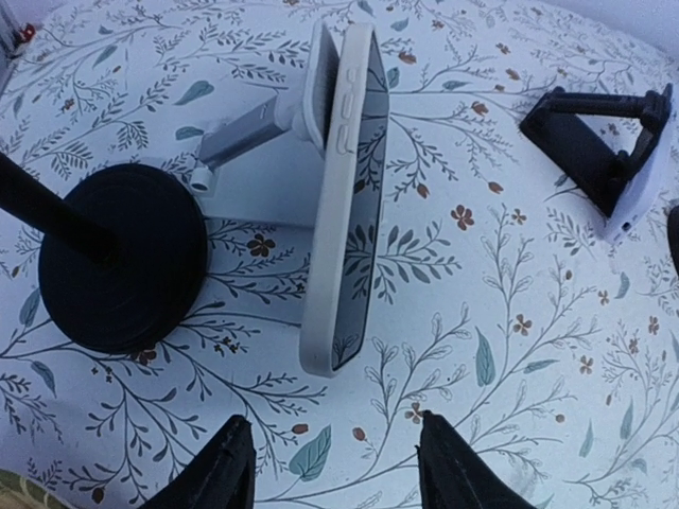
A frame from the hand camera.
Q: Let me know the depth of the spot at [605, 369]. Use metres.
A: Roughly 0.20 metres from the viewpoint.
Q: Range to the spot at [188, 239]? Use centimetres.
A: About 18 centimetres from the camera.
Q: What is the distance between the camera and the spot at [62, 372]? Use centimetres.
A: I'd say 16 centimetres.
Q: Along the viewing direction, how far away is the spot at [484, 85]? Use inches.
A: It's roughly 11 inches from the lens.
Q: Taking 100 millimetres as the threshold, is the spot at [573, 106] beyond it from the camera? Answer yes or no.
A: Yes
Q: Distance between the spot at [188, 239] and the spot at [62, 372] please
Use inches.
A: Estimated: 5 inches.
